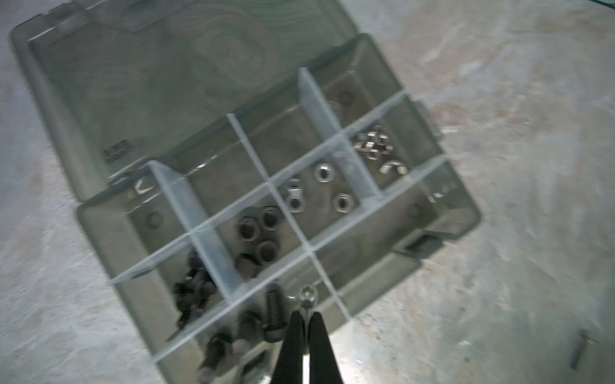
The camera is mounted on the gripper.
1. Give a pixel on the lid, and its distance along the optical axis in cm. Answer in JSON.
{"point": [149, 82], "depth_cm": 23.0}
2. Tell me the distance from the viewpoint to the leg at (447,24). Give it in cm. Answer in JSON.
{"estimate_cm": null}
